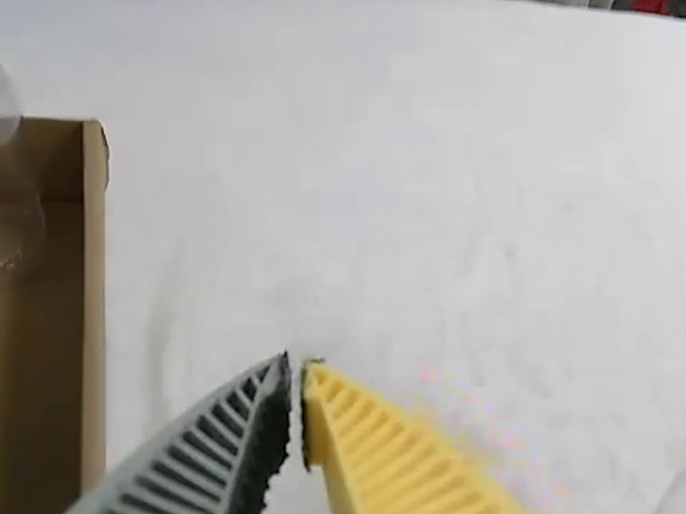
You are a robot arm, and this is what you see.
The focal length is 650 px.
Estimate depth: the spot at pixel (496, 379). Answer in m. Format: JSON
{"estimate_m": 0.285}
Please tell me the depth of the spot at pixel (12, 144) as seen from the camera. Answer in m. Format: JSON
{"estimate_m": 0.237}
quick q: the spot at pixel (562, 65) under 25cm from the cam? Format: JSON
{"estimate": false}
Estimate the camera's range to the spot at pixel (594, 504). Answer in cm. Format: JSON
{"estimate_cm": 26.6}
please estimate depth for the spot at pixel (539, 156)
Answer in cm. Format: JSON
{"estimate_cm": 36.3}
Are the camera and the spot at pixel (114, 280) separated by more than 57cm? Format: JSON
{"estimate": false}
